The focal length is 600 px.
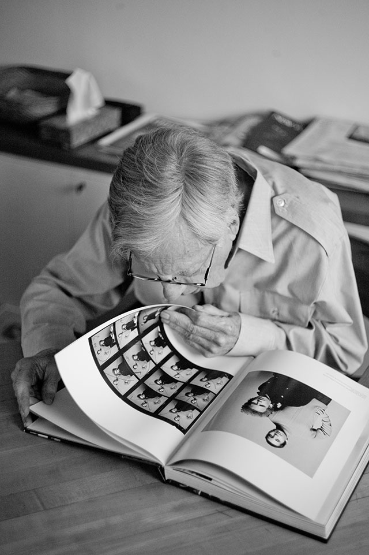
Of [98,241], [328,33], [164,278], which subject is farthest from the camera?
[328,33]

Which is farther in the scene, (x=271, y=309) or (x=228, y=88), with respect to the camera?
(x=228, y=88)

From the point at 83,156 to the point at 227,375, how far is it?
43.5 inches

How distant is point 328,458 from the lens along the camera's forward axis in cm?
88

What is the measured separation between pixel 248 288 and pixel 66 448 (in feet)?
1.81

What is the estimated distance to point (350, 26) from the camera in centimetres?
193

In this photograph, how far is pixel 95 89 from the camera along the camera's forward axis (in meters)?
2.19

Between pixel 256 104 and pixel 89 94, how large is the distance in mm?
600

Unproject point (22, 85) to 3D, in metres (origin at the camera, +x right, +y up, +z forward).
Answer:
(-0.60, 0.71, 2.23)

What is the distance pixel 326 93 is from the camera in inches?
80.8

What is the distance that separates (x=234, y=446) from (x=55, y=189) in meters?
1.39

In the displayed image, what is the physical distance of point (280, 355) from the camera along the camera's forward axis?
1066 millimetres

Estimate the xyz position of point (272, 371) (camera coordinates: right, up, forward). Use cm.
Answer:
(15, -16, 102)

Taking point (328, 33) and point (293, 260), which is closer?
point (293, 260)

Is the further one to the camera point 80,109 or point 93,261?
point 80,109

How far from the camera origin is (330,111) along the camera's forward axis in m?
2.07

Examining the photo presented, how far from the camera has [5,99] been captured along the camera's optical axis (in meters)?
2.08

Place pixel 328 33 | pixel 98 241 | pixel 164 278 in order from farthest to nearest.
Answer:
1. pixel 328 33
2. pixel 98 241
3. pixel 164 278

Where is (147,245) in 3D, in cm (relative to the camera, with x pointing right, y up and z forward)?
(-6, 5, 103)

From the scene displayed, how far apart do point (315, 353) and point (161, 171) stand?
20.1 inches

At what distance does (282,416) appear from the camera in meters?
0.92

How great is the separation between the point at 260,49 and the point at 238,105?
0.20 metres

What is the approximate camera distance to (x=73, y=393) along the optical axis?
913 millimetres
